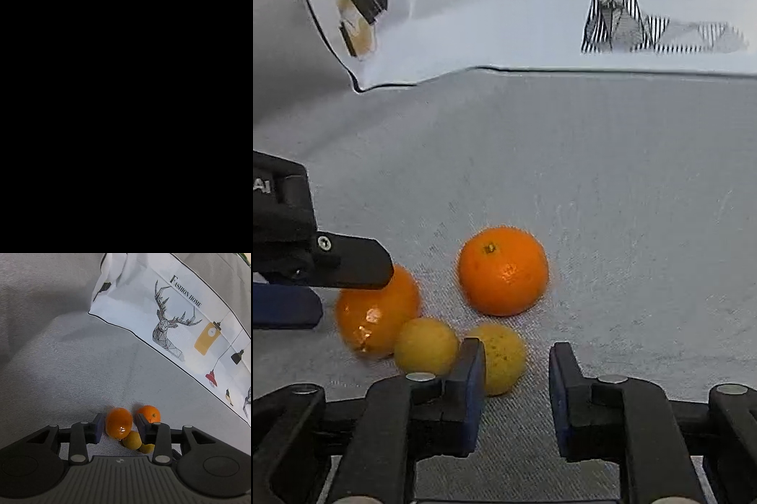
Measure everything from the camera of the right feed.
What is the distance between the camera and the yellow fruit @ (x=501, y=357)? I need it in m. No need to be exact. It's 0.20 meters away.
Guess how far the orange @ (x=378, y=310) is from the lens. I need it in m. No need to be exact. It's roughly 0.21 meters from the lens.
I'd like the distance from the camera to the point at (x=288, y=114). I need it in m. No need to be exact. Roughly 0.35 meters.
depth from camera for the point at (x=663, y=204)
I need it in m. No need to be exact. Roughly 0.26 meters.
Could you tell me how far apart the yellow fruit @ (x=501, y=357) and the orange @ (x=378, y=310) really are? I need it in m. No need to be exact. I get 0.05 meters.
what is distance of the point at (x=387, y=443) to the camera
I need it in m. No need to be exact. Maybe 0.08 meters.
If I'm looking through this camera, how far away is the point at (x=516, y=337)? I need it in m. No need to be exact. 0.21 meters or so.
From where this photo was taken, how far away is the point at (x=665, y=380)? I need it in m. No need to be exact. I'd say 0.20 meters.
